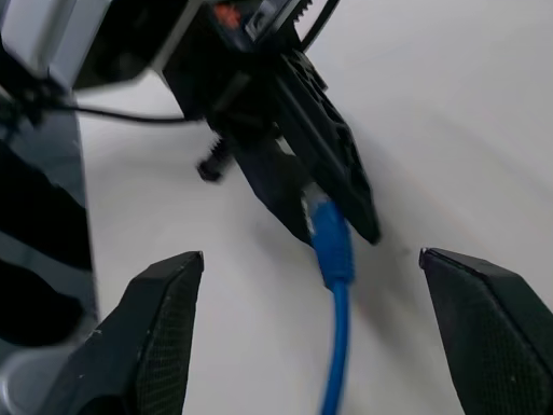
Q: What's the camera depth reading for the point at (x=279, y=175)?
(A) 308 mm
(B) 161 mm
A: B
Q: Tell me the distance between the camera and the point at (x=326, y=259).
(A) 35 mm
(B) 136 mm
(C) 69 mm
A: B
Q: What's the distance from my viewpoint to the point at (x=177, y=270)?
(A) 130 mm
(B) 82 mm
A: B
